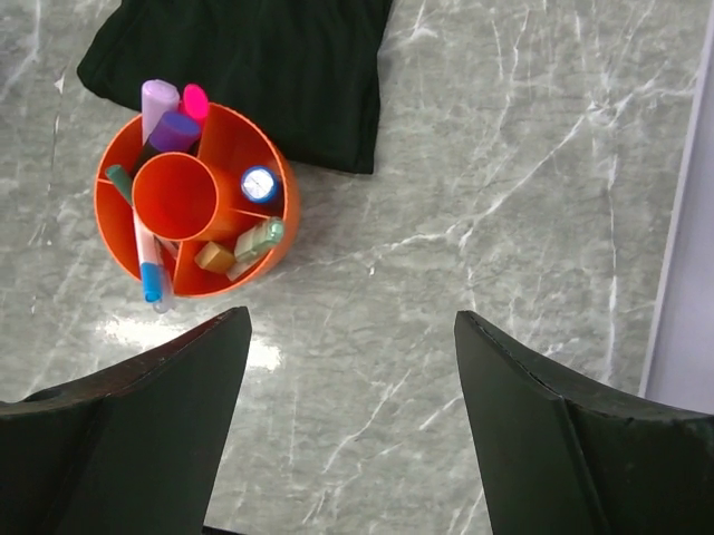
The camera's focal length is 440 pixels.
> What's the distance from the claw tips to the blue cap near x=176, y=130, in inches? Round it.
9 inches.
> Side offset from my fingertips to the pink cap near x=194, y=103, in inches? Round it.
5 inches to the left.
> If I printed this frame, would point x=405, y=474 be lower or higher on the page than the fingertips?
Lower.
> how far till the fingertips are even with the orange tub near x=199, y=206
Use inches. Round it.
7 inches.
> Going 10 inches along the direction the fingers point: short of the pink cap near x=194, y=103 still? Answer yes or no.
No.
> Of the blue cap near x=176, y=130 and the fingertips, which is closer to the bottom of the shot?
The fingertips.
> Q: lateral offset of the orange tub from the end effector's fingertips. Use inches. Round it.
5 inches to the left.
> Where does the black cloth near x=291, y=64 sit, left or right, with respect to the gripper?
Left.
